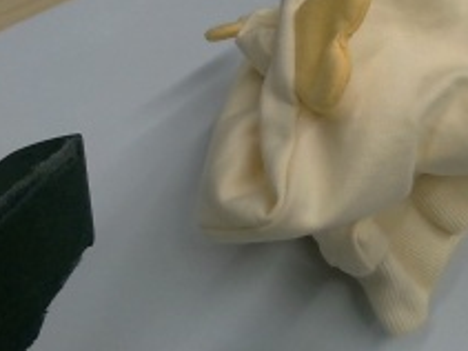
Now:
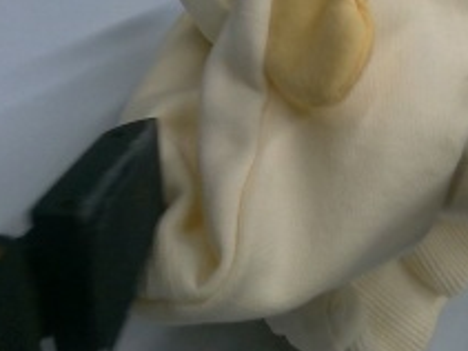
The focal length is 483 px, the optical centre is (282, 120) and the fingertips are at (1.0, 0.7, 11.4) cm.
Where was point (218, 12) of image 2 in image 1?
[265, 57]
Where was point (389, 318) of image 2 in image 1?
[411, 251]
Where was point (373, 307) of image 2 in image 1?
[398, 243]
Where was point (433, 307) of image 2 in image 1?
[447, 243]
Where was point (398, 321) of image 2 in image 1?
[419, 252]
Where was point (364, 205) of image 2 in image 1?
[359, 164]
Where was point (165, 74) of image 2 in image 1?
[238, 101]
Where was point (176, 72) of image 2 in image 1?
[245, 98]
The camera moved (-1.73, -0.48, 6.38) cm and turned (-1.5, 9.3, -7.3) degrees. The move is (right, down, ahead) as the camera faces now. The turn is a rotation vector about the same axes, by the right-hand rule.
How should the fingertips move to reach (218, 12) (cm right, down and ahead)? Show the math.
Same point in image 1: (265, 57)
Lens distortion: small
With the camera's turn undone = (265, 57) rotated by (1.5, -9.3, 7.3) degrees = (195, 36)
Parallax in y = 36 − 12 = 24 px
Pixels from centre = 36 − 120 = -84 px
Depth = (focal length × move down − pixels from centre × move ahead) / parallax = (483 × (-0.48) − (-84) × 6.38) / 24 = (-231.84 − (-535.92)) / 24 = 304.08 / 24 = 12.7 cm
Right of the camera = (x − centre x) × depth / focal length = (218 − 282) × 12.7 / 483 = -1.7 cm
Down from the camera = (y − centre y) × depth / focal length = (12 − 120) × 12.7 / 483 = -2.8 cm
Offset = (right, down, depth) − fingertips = (-1.7, -2.8, 12.7) − (1.0, 0.7, 11.4) = (-2.7, -3.5, 1.3) cm
Between the fingers? no
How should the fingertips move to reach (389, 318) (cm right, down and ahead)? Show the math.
Same point in image 1: (411, 251)
Lens distortion: small
With the camera's turn undone = (411, 251) rotated by (1.5, -9.3, 7.3) degrees = (313, 244)
Parallax in x = 313 − 389 = -76 px
Pixels from centre = 313 − 282 = 31 px
Depth = (focal length × move right − pixels from centre × move ahead) / parallax = (483 × (-1.73) − 31 × 6.38) / (-76) = (-835.59 − 197.78) / (-76) = -1033.37 / (-76) = 13.6 cm
Right of the camera = (x − centre x) × depth / focal length = (389 − 282) × 13.6 / 483 = 3.0 cm
Down from the camera = (y − centre y) × depth / focal length = (318 − 120) × 13.6 / 483 = 5.6 cm
Offset = (right, down, depth) − fingertips = (3.0, 5.6, 13.6) − (1.0, 0.7, 11.4) = (2.0, 4.9, 2.2) cm
Between the fingers? no
